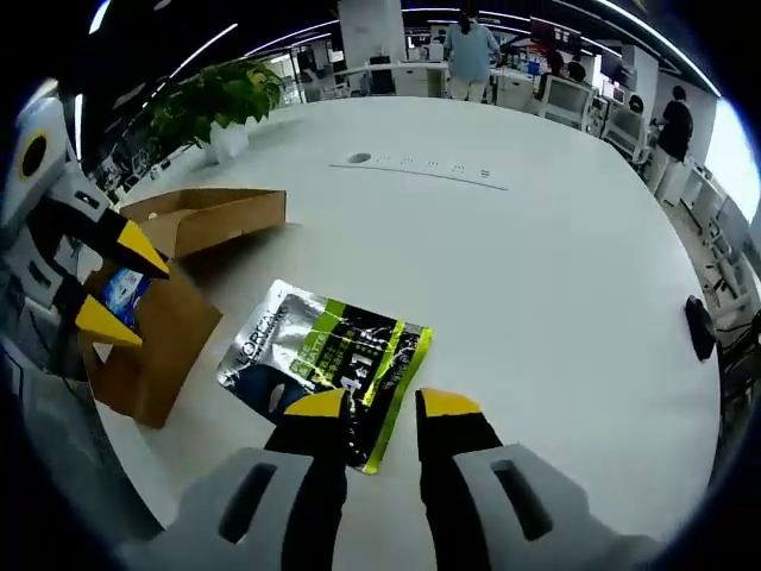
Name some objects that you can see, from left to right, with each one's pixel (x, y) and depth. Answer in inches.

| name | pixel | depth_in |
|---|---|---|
| brown cardboard box | [178, 224] | 5.9 |
| white power strip | [385, 162] | 14.9 |

